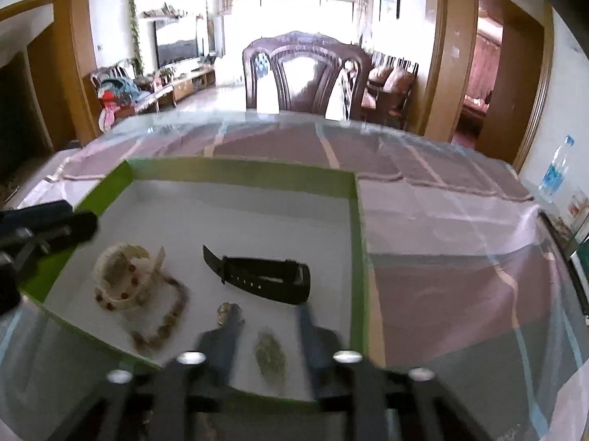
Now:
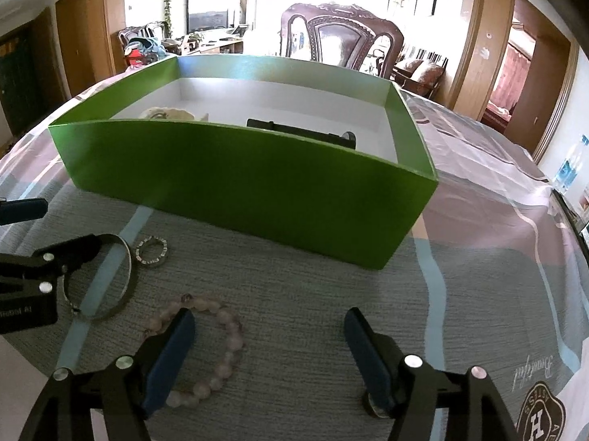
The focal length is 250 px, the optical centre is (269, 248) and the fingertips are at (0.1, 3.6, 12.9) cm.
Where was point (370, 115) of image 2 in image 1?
[332, 209]
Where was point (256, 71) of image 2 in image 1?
[212, 175]
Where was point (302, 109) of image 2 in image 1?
[260, 208]
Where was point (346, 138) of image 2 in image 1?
[299, 282]
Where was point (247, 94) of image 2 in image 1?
[204, 194]
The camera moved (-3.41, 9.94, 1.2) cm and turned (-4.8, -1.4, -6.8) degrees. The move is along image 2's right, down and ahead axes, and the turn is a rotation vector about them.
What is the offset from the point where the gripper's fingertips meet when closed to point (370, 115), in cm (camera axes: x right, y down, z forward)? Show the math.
In image 1: (332, 209)
Lens distortion: too large to triangulate
Depth ~ 24.0 cm
Right of the camera ~ 11.6 cm
Down from the camera ~ -15.3 cm
From the fingertips = (right, down, depth) - fingertips = (11.6, -15.3, 24.0) - (0.1, 3.6, 12.9) = (11.5, -18.9, 11.1) cm
If I closed now, would that point be between the fingertips? no
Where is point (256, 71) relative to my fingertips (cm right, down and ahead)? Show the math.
In image 1: (212, 175)
Lens distortion: too large to triangulate
Depth ~ 24.0 cm
Right of the camera ~ -1.6 cm
Down from the camera ~ -20.9 cm
From the fingertips = (right, down, depth) - fingertips = (-1.6, -20.9, 24.0) - (0.1, 3.6, 12.9) = (-1.7, -24.5, 11.1) cm
If I closed now, would that point be between the fingertips? no
